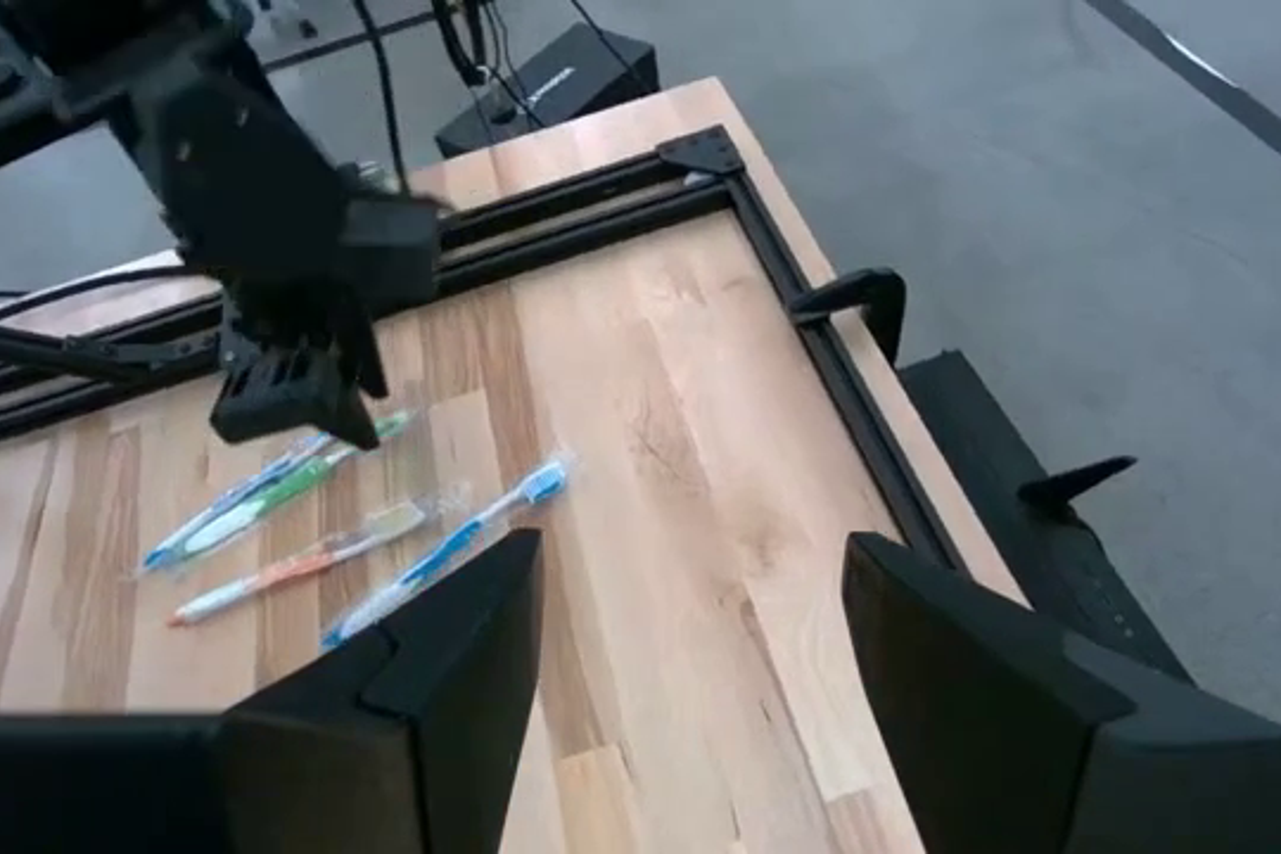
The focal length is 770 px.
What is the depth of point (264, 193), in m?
0.292
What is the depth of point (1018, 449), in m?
0.849
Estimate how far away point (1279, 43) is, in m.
1.878
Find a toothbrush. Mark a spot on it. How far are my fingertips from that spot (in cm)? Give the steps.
Where the fingertips would meet: pixel (696, 560), depth: about 10.9 cm
Toothbrush: pixel (544, 482), depth: about 50.5 cm
Forward = object depth - fingertip depth = 50.5 - 10.9 = 39.6 cm
Right of the fingertips: about -6.1 cm
Down from the fingertips: about 1.7 cm
Total distance = sqrt(forward^2 + right^2 + down^2) = sqrt(39.6^2 + (-6.1)^2 + 1.7^2) = 40.1 cm
